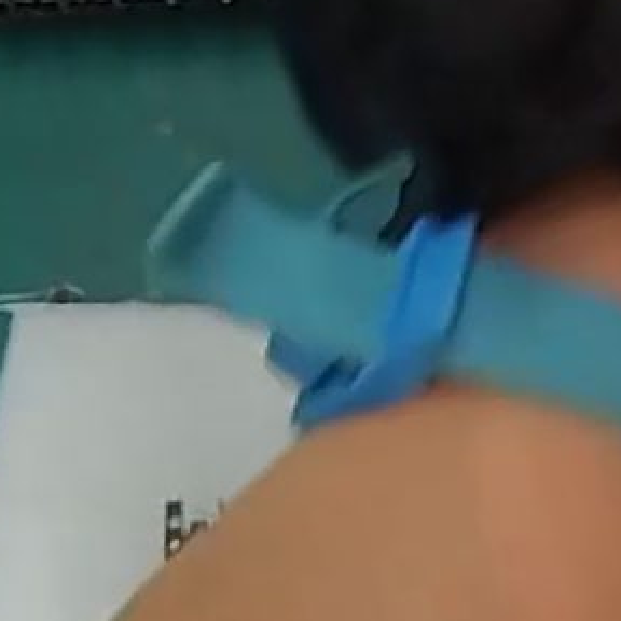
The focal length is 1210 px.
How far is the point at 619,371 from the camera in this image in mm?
159

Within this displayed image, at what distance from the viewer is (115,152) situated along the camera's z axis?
0.340m

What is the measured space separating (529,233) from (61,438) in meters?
0.134

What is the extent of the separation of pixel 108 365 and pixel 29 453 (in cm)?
2.7

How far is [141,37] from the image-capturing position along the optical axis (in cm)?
34.9

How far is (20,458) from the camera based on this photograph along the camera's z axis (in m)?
0.269

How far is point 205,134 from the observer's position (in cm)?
33.8

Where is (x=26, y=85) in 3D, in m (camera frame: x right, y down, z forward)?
(-0.083, -0.066, 0.351)

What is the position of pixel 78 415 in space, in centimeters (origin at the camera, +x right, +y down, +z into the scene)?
(-5.2, 2.4, 27.4)

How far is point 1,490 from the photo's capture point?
0.265 metres

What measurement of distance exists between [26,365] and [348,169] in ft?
0.430

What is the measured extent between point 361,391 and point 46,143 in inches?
8.11

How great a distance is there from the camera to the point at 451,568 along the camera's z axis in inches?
5.71

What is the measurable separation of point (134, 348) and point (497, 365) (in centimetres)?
13.7

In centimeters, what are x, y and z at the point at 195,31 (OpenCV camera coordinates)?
(-3.3, -8.1, 34.6)

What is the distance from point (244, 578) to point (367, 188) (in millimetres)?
59

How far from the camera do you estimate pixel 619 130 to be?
0.175 m

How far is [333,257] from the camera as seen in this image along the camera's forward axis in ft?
0.567
